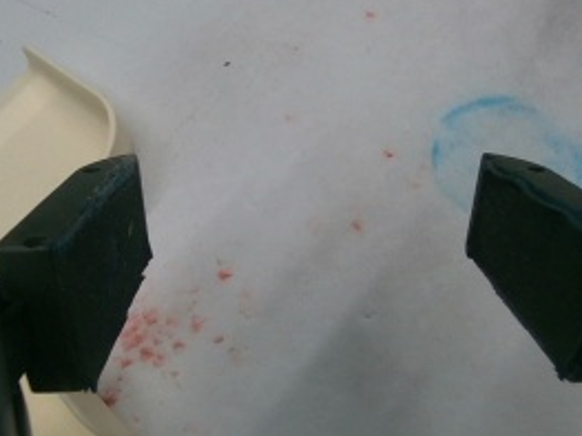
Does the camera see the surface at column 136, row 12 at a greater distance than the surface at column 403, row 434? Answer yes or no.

Yes

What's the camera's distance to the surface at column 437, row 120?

0.17 meters

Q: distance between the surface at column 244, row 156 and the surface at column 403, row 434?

0.11 meters

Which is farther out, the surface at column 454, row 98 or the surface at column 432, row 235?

The surface at column 454, row 98

